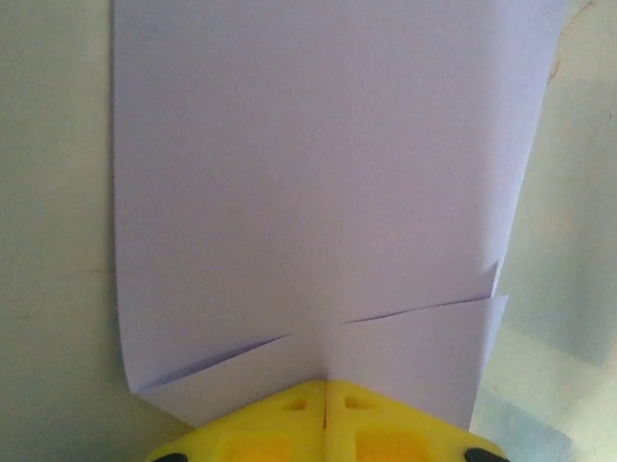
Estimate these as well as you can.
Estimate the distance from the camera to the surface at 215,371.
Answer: 7.6 centimeters
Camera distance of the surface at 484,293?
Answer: 12.4 centimeters
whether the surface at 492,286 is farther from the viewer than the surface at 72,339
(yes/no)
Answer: Yes
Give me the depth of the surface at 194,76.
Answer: 6.1 centimeters
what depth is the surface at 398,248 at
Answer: 9.6 centimeters
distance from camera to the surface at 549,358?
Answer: 16.9 centimeters
